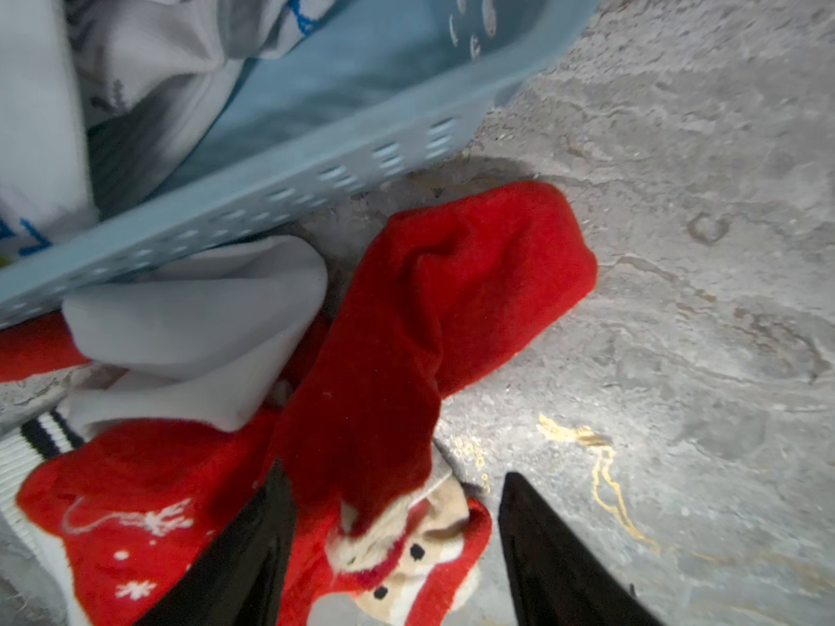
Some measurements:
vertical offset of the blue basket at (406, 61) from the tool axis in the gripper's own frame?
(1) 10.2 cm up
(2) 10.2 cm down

1

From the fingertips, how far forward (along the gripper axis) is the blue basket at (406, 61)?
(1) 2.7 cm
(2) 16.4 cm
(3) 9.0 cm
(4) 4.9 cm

3

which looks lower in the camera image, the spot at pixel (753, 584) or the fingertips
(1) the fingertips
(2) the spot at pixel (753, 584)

2

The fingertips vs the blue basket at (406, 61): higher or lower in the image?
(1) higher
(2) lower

2

